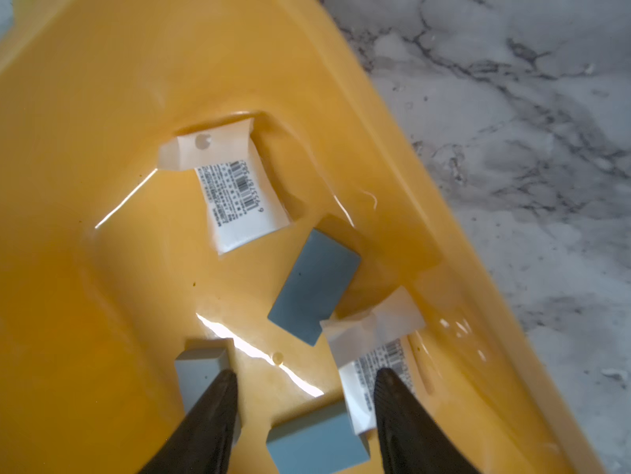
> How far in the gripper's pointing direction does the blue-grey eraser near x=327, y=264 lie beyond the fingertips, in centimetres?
3.6 centimetres
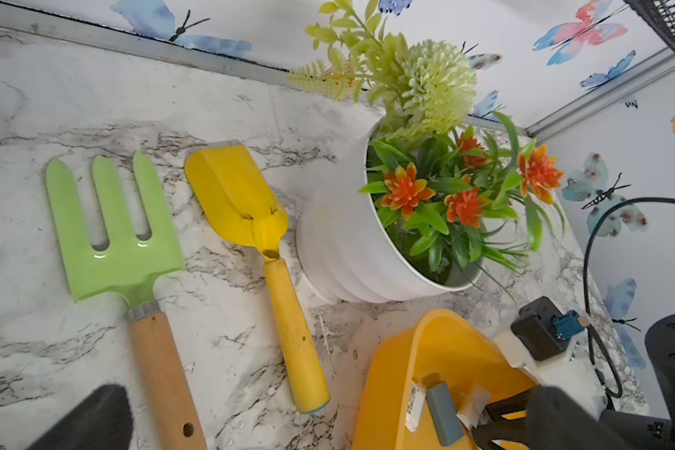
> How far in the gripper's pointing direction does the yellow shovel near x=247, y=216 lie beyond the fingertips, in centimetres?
20.0 centimetres
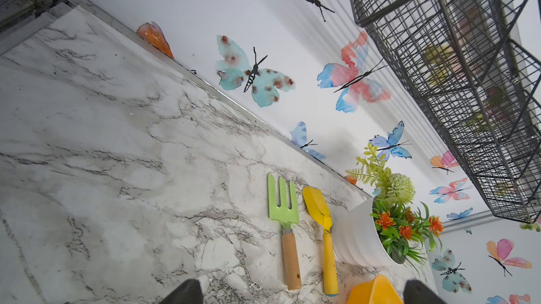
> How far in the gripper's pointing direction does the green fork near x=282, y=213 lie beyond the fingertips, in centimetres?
25.1 centimetres
